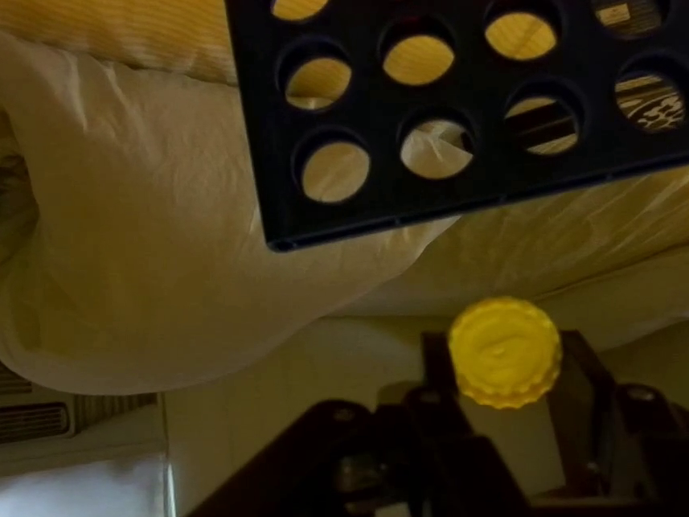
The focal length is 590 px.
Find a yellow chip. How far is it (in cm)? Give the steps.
Location: (505, 350)
Edge pixels: (493, 298), (520, 408)
Apparent size = √((520 − 493)² + (408 − 298)²) = 113 px
Real size ≈ 3.0 cm
Depth = focal length × real size ÷ apparent size = 590 × 3.0 ÷ 113 = 15.7 cm
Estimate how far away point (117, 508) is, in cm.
117.8
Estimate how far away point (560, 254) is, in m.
1.194
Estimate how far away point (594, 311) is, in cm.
138.7
